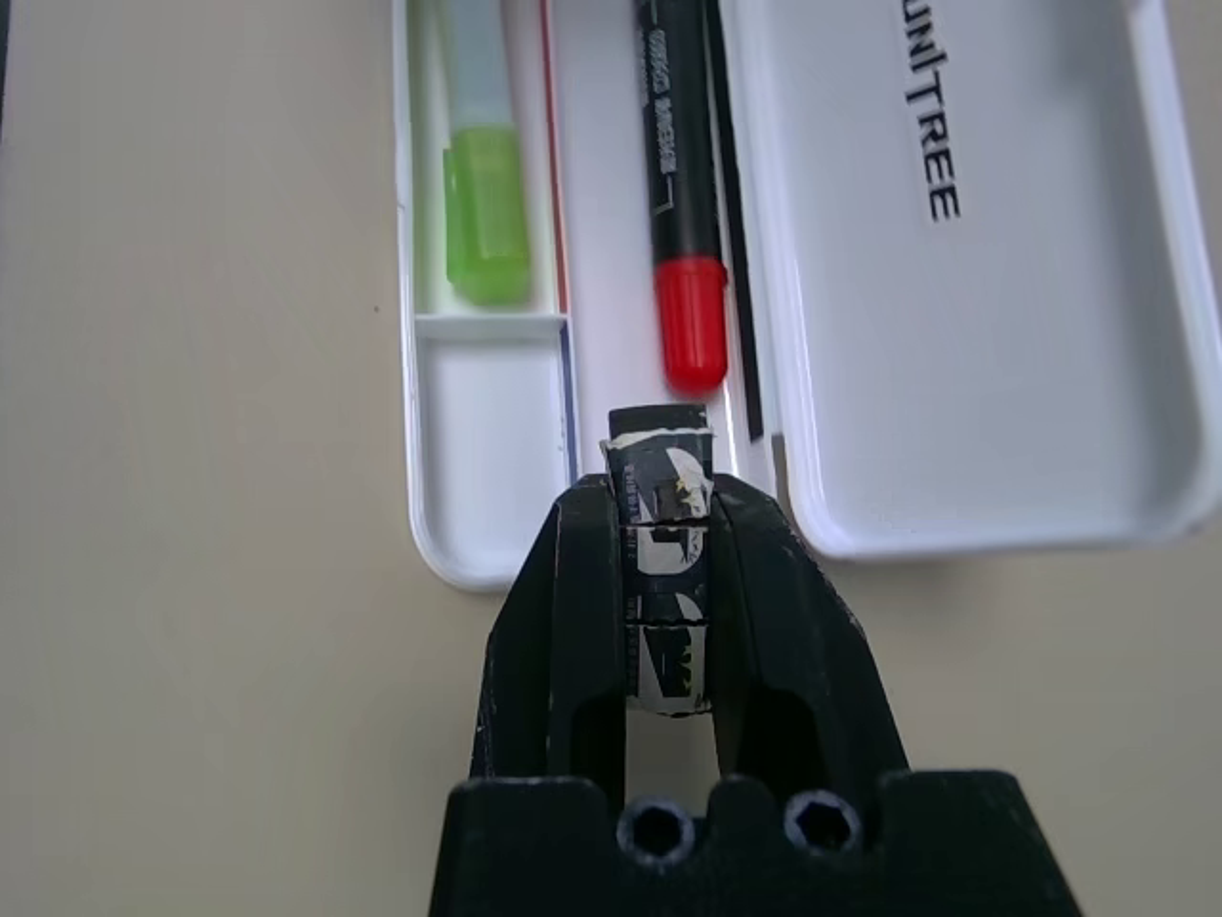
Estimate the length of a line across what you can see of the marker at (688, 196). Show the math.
Physical span ≈ 1.6 cm
Endpoints: (650, 199), (715, 194)
Apparent span = √((715 − 650)² + (199 − 194)²) = 65 px
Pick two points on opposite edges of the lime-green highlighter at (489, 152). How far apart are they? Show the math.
Physical span ≈ 1.7 cm
Endpoints: (446, 154), (521, 151)
Apparent span = √((521 − 446)² + (154 − 151)²) = 75 px
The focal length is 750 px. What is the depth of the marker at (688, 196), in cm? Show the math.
Distance from the camera = focal length × physical span / apparent span = 750 × 1.6 / 65 = 18.5 cm
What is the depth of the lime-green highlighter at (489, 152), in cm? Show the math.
Distance from the camera = focal length × physical span / apparent span = 750 × 1.7 / 75 = 17.0 cm
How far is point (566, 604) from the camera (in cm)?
8.7
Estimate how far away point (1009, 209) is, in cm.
14.2
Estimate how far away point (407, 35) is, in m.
0.19
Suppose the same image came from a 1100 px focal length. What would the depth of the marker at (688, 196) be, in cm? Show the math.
Distance from the camera = focal length × physical span / apparent span = 1100 × 1.6 / 65 = 27.1 cm
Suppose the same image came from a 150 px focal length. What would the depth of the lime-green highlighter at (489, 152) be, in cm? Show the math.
Distance from the camera = focal length × physical span / apparent span = 150 × 1.7 / 75 = 3.4 cm
